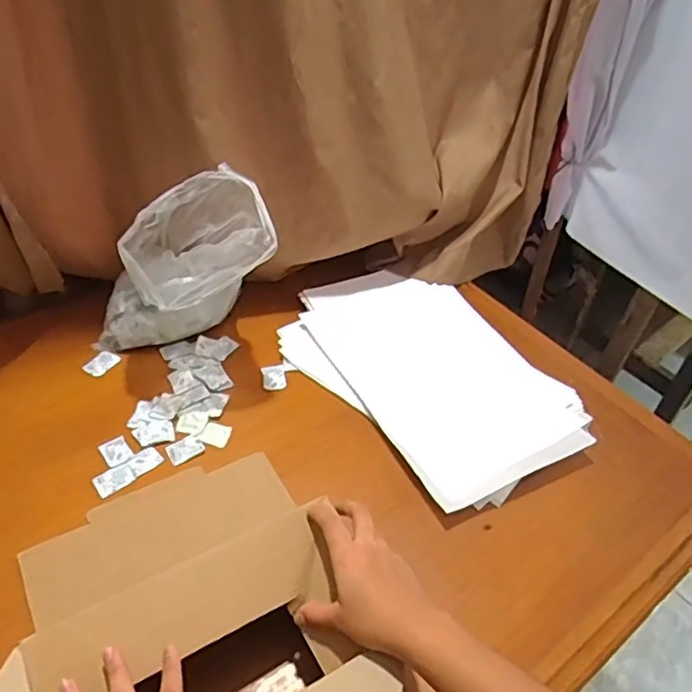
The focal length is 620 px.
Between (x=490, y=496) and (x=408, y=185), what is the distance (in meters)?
0.44

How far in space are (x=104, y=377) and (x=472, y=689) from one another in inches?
22.86

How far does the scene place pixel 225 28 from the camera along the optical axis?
65.4 centimetres

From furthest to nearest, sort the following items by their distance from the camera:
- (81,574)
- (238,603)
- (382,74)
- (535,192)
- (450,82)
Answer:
(535,192) → (450,82) → (382,74) → (81,574) → (238,603)

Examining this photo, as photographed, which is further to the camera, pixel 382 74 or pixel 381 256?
pixel 381 256

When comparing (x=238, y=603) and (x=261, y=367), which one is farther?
(x=261, y=367)

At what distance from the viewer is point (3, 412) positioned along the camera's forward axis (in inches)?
29.42

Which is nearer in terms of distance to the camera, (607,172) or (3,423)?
(3,423)

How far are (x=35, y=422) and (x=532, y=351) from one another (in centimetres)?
65.8

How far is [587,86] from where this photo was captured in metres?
1.05

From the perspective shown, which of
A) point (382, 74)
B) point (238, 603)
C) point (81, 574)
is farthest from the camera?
point (382, 74)

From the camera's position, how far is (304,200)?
2.619 ft

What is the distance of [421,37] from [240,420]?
56.1cm

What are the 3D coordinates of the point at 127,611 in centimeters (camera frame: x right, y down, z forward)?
(-18.0, 21.8, 50.8)

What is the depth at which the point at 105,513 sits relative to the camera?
0.65m

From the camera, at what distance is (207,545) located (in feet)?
2.09

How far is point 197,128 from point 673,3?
0.83m

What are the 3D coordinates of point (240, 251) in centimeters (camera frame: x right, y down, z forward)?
(-11.6, -10.4, 67.8)

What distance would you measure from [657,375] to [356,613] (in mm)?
1497

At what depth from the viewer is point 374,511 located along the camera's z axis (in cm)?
68.3

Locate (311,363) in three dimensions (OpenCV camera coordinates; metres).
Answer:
(-0.047, 0.023, 0.825)

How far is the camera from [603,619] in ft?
2.05

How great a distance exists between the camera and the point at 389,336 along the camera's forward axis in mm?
889
